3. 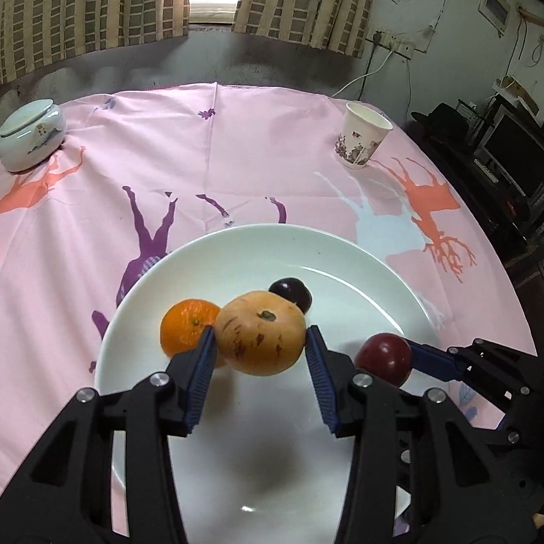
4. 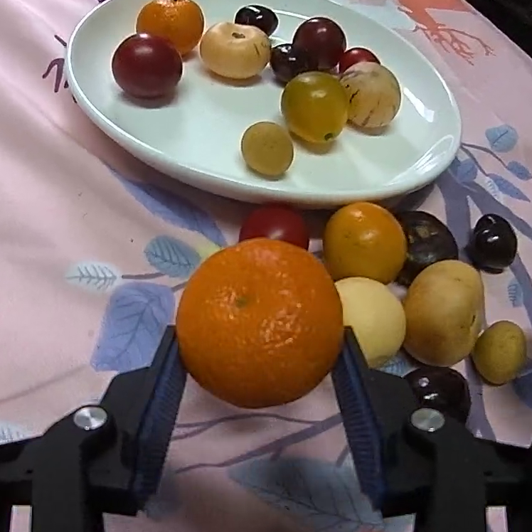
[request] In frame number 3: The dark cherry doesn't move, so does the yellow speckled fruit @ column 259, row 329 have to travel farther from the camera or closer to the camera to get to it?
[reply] farther
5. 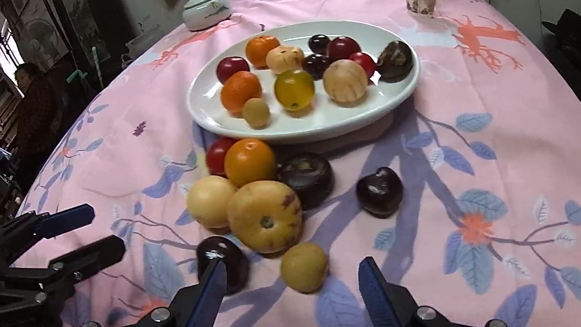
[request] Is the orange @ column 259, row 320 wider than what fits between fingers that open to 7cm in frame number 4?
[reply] no
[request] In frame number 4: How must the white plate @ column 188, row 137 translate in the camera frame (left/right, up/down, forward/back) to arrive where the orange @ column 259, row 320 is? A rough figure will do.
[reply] right 4cm, down 7cm and back 13cm
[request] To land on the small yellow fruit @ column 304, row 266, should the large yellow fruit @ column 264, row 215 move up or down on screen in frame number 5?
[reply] down
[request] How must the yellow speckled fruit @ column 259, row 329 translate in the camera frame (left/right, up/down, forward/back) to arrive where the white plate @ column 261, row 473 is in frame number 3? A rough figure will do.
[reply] right 0cm, down 11cm and forward 3cm
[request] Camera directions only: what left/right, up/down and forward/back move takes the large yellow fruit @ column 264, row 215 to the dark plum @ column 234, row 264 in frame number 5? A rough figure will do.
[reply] left 2cm, down 3cm and back 0cm
